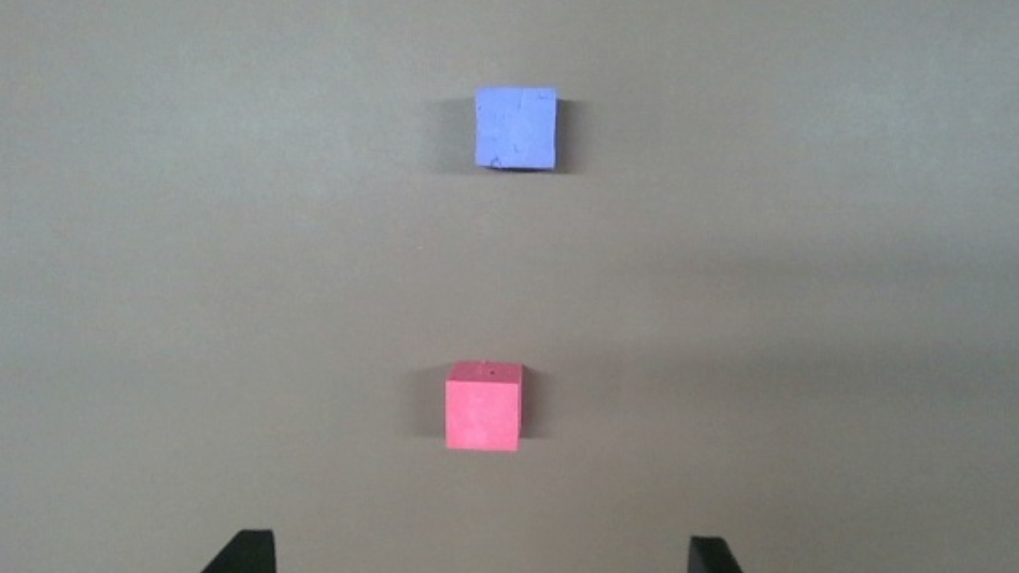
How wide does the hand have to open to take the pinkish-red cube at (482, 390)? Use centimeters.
6.0 cm
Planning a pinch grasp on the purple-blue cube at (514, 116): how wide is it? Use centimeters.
5.8 cm
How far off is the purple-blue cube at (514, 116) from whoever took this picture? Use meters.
0.525 m
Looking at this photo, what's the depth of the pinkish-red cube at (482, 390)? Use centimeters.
56.7 cm
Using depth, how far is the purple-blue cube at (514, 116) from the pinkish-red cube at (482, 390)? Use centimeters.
21.6 cm
